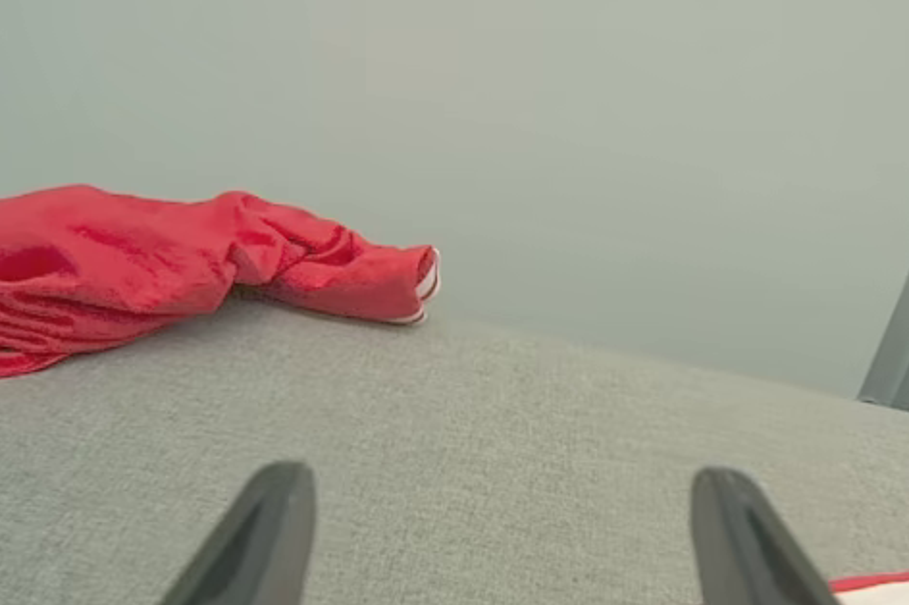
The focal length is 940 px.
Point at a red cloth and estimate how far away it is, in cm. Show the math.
Position in the image: (93, 266)
Endpoints: (84, 186), (106, 348)
Size in pixels = √((106 − 84)² + (348 − 186)²) = 163 px
True size ≈ 7.1 cm
Depth = focal length × true size / size in pixels = 940 × 7.1 / 163 = 40.9 cm
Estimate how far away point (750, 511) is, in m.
0.095
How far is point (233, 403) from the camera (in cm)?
37.2
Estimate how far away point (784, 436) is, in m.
0.424
